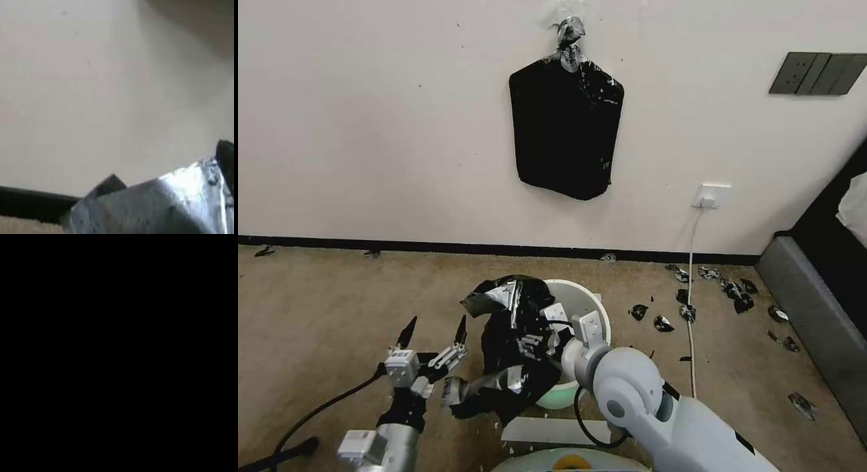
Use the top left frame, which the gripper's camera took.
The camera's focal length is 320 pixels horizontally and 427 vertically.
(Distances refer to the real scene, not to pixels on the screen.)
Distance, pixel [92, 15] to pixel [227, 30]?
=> 249 millimetres
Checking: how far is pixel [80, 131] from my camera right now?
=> 630 millimetres
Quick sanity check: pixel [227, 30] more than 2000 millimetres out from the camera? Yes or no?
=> No
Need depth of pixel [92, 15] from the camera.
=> 579 millimetres
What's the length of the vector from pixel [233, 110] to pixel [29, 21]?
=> 415 millimetres
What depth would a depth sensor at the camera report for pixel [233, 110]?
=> 674 millimetres
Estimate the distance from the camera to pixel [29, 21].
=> 564 millimetres
